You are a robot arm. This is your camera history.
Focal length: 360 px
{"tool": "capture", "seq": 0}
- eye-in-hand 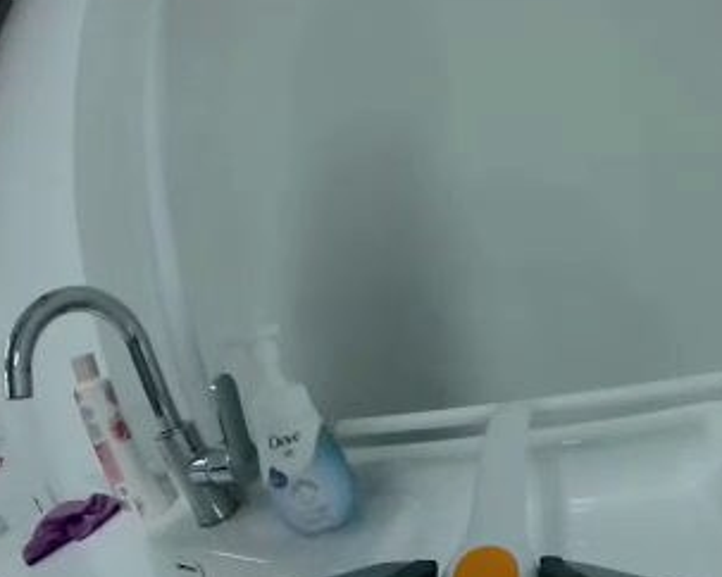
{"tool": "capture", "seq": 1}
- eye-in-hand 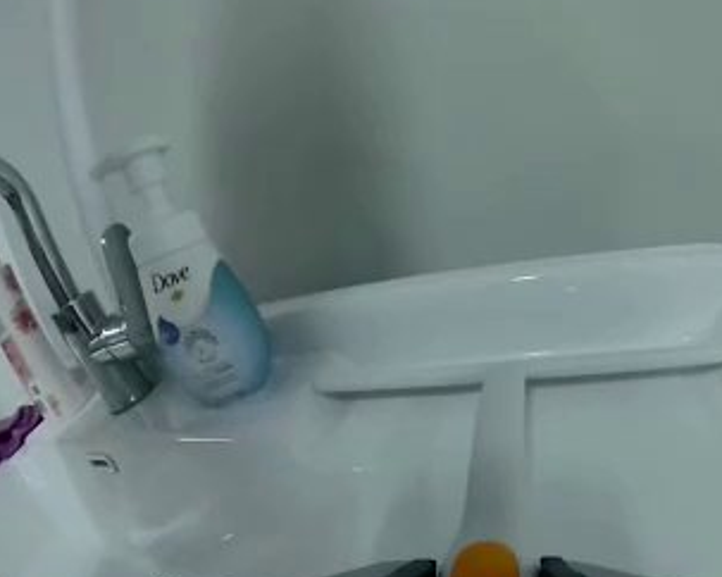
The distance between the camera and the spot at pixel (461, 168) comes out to 12.7 inches.
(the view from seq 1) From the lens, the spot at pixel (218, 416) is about 9.8 inches away.
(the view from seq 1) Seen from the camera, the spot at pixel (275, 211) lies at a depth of 16.7 inches.
